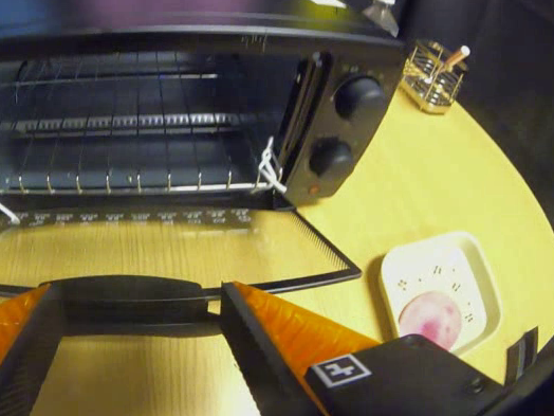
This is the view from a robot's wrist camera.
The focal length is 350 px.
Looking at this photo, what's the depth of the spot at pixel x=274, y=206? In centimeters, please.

I'd say 32.7 cm.

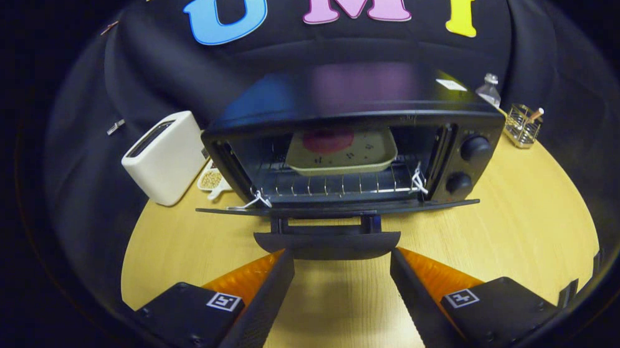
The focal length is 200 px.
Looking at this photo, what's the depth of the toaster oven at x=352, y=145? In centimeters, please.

I'd say 26.8 cm.

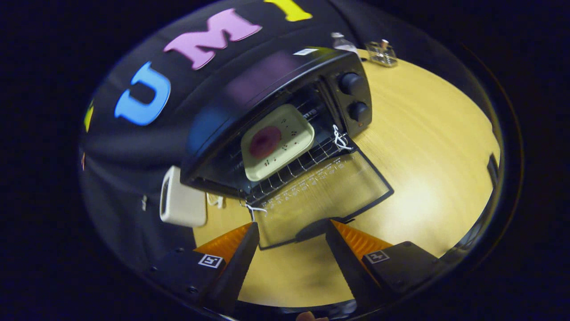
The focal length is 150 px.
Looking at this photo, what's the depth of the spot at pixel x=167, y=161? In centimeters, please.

I'd say 63.8 cm.

